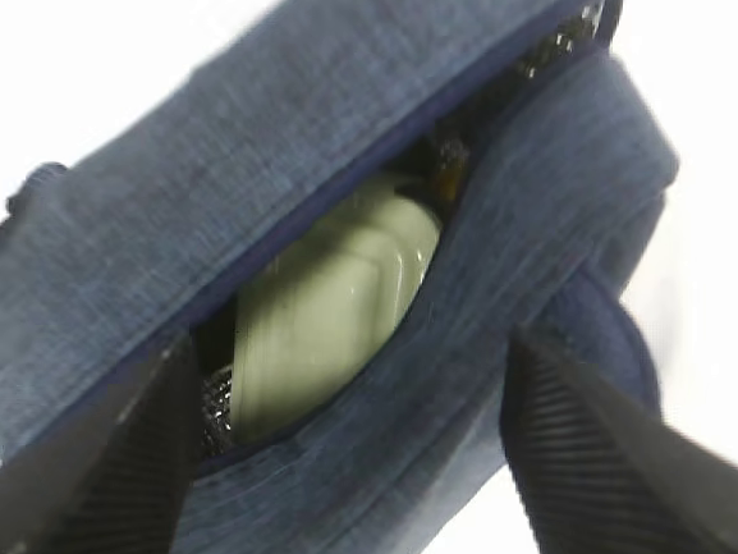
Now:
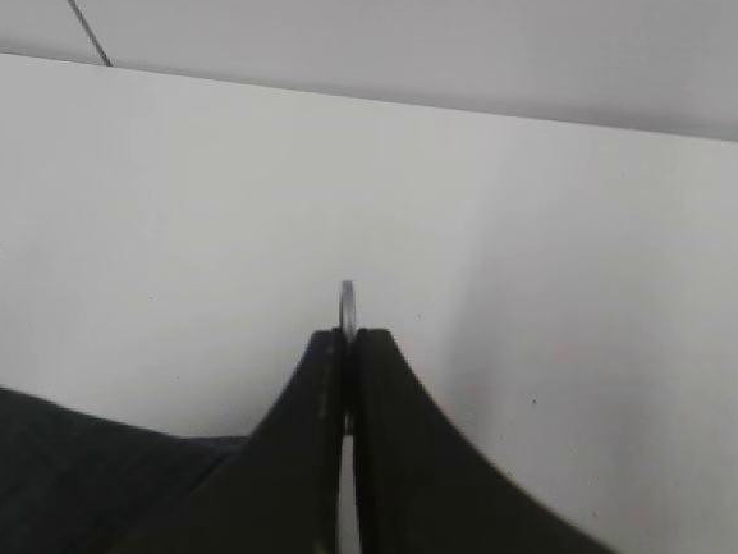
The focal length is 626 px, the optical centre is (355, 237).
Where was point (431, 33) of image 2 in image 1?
out of view
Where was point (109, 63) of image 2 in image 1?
out of view
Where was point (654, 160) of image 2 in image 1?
out of view
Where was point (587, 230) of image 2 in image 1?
out of view
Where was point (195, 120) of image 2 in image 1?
out of view
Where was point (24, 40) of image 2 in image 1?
out of view
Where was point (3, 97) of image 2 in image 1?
out of view
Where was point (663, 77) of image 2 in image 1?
out of view
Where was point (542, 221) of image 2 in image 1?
out of view
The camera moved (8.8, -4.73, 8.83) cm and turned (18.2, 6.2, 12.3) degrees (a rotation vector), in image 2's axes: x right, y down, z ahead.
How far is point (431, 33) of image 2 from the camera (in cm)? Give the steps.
Match in image 1: out of view, so can't triangulate
Estimated depth ≈ 36.2 cm
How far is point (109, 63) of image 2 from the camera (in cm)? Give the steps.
Match in image 1: out of view, so can't triangulate
Estimated depth ≈ 46.8 cm
